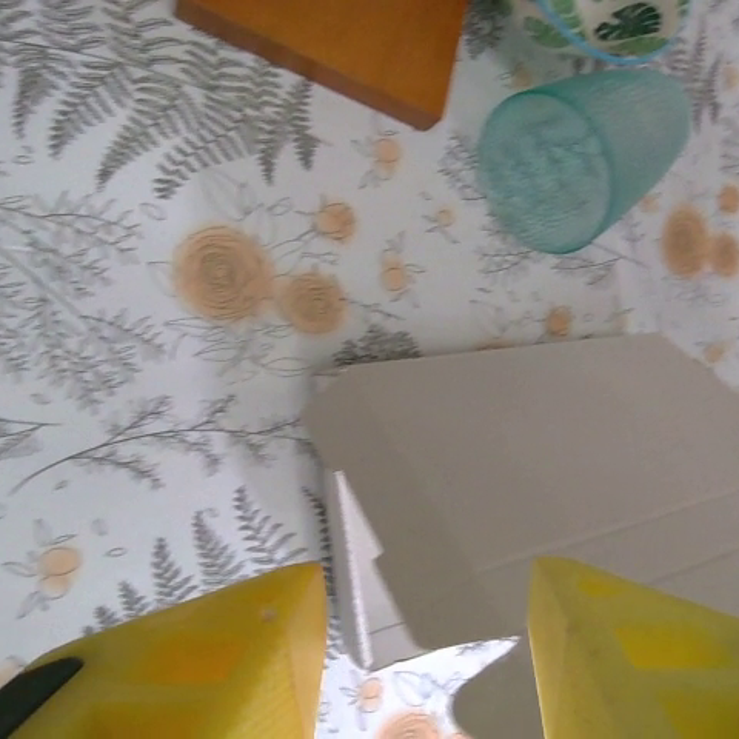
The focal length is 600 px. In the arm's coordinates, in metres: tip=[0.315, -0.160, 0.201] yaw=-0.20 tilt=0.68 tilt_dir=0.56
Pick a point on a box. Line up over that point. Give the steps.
Box: pixel (598, 462)
Where the gripper would land: (208, 452)
Gap right in the image ≈ 0.128 m
Gap up in the image ≈ -0.004 m
Image right, in the arm's axes = (cos(yaw), sin(yaw)) = (cos(-0.20), sin(-0.20)) = (0.980, -0.199)
Image up, in the arm's axes = (-sin(yaw), cos(yaw)) = (0.199, 0.980)
Move = gap right * image right + gap up * image up = 0.128 * (0.980, -0.199) + (-0.004) * (0.199, 0.980) = (0.125, -0.029) m
Target = tip + move = (0.315, -0.160) + (0.125, -0.029) = (0.440, -0.189) m
Length of the move = sqrt(0.125^2 + (-0.029)^2) = 0.128 m
Lined up already (within 0.02 m)? 0.128 >= 0.02, so no
